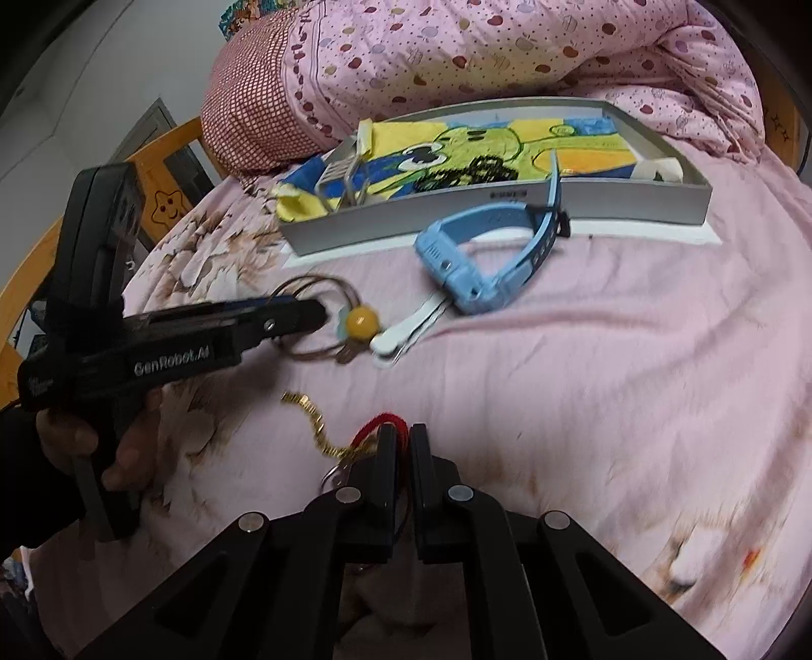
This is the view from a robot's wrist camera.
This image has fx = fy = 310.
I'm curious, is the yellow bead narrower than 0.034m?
Yes

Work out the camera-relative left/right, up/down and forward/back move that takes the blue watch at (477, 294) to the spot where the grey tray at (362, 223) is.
0.062m left; 0.068m up; 0.076m forward

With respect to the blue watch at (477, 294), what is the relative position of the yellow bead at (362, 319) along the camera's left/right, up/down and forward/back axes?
0.053m left; 0.009m down; 0.018m forward

